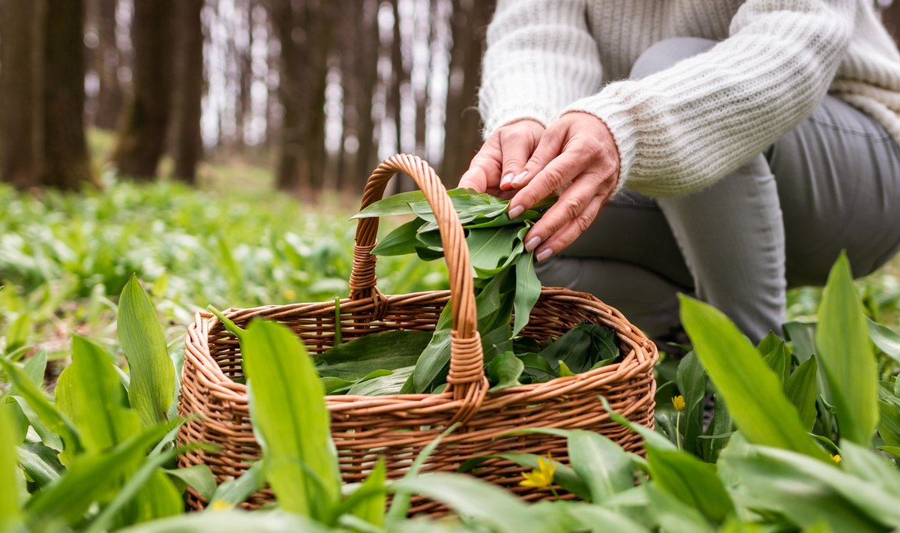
| Distance (the basket handle at pixel <456, 264>, the spot at pixel <635, 13>) | 70 cm |
| depth of the basket handle | 84 cm |
| proximity winner the wicker basket vs the ribbed sweater cuff at pixel <615, 125> | the wicker basket |
| less depth (the spot at pixel <306, 398> vs the spot at pixel <663, 12>) | the spot at pixel <306, 398> |
| camera range to the basket rim | 83 cm |
| the spot at pixel <461, 276> depth from viewpoint | 84 cm |
| depth to the spot at pixel <635, 13> | 140 cm |
